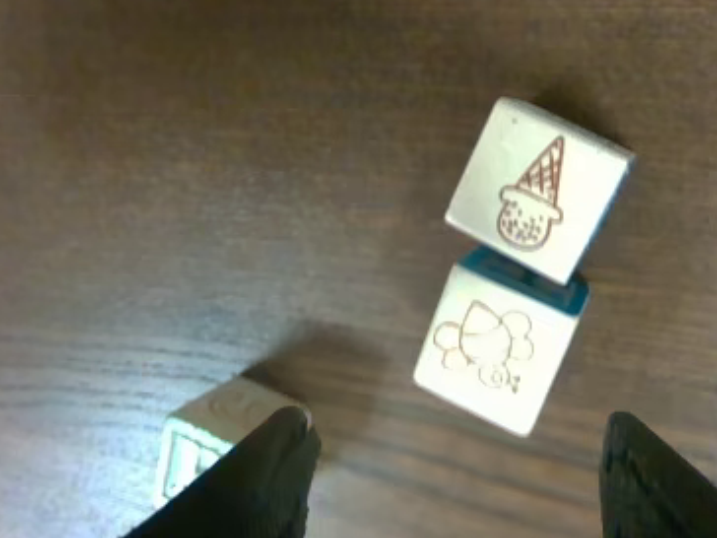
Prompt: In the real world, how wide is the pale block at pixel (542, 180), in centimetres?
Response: 3.1 cm

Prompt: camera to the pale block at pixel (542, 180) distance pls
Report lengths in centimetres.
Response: 13.4 cm

